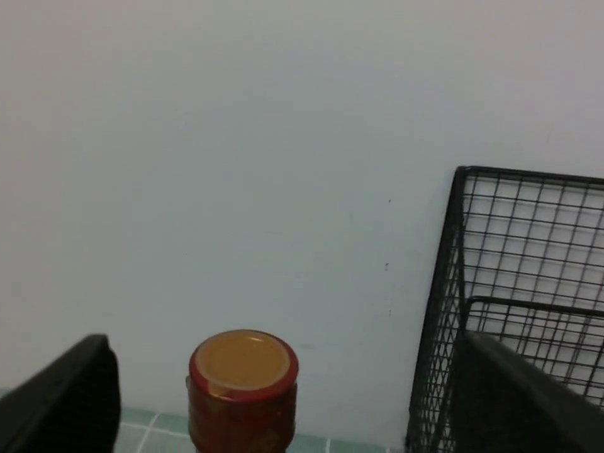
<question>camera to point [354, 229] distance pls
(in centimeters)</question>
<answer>39.2</answer>
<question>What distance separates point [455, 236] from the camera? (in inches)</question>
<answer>14.0</answer>
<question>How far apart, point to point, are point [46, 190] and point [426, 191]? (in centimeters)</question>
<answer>27.0</answer>
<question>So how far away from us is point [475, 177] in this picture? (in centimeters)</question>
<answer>36.9</answer>
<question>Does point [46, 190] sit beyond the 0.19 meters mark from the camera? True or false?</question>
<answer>true</answer>
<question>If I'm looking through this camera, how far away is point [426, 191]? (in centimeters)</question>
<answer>37.6</answer>
